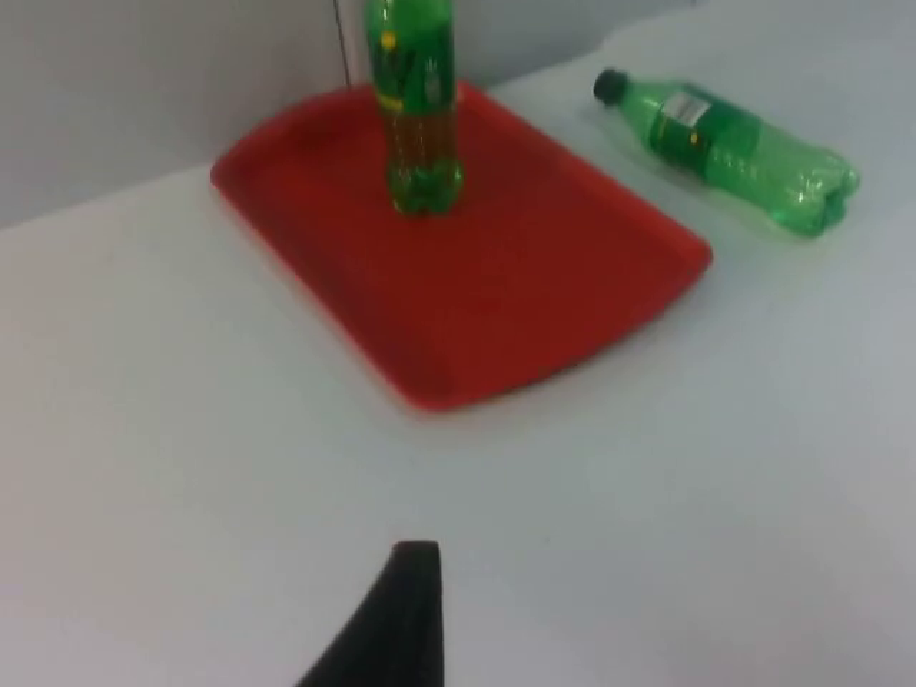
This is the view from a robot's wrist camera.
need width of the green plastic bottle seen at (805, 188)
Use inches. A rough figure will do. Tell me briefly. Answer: About 2 inches, judging by the image.
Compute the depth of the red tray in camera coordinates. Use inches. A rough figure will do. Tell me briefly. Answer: Approximately 25 inches.
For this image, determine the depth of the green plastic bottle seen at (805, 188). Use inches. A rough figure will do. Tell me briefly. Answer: I'd say 25 inches.
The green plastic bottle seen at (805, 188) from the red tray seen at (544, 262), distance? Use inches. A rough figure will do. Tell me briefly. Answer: Close to 7 inches.
